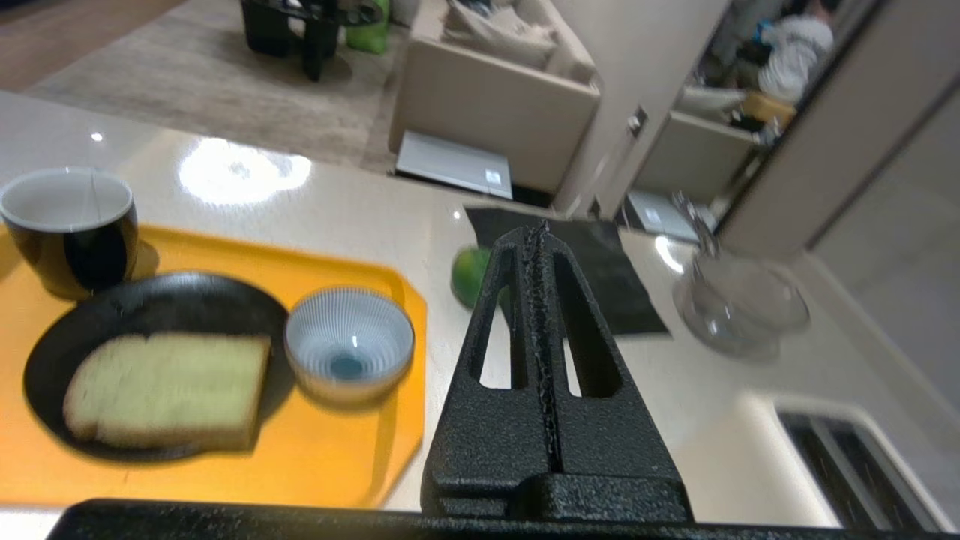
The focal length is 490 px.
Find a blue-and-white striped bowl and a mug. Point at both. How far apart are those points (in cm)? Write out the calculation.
Blue-and-white striped bowl: pixel (348, 325), depth ≈ 48.2 cm
Mug: pixel (68, 212), depth ≈ 44.8 cm
Offset in the image plane ≈ 27.5 cm
Depth offset = 48.2 - 44.8 = 3.4 cm
Total distance = √(offset in the image plane² + depth offset²) = √(27.5² + 3.4²) = 27.7 cm
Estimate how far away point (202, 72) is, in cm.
263.9
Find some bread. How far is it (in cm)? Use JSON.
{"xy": [165, 387], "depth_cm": 38.5}
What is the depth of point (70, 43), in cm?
253.1
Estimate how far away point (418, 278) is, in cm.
61.8
